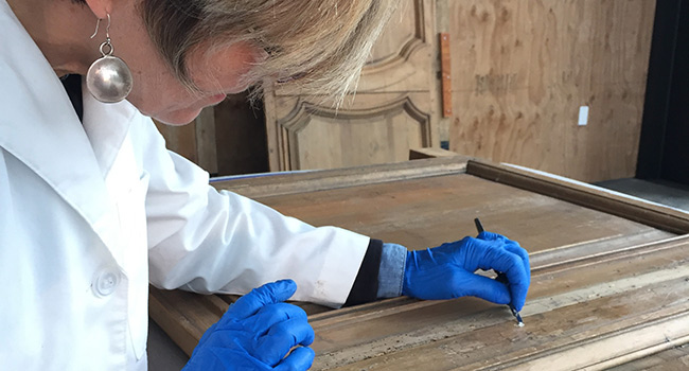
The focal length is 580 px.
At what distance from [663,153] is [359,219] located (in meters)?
4.00

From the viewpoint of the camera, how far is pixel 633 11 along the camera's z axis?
4238 mm

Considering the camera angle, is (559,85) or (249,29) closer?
(249,29)

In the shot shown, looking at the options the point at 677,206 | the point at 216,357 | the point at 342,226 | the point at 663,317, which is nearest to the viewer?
the point at 216,357

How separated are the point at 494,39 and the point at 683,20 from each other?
1.55 meters

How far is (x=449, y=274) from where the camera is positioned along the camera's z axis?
86 centimetres

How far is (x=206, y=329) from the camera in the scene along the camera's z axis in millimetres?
808

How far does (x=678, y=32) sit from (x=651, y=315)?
420cm

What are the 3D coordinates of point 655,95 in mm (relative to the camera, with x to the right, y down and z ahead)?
(2331, -671, 4383)

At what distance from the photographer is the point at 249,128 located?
128 inches

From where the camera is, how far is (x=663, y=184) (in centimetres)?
438

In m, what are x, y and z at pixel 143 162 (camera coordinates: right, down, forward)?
(-0.31, -0.04, 0.91)

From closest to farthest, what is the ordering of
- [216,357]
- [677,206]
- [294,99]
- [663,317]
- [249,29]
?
[249,29] → [216,357] → [663,317] → [294,99] → [677,206]

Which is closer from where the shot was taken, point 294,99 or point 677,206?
point 294,99

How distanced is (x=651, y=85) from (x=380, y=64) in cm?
249

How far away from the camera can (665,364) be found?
685 millimetres

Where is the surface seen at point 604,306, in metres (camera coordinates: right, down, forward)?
(0.36, 0.17, 0.81)

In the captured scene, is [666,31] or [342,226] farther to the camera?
[666,31]

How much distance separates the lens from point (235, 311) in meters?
0.69

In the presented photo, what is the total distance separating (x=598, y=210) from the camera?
4.28 ft

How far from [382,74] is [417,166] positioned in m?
1.51

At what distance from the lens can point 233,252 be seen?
0.95 metres

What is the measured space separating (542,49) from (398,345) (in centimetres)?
364
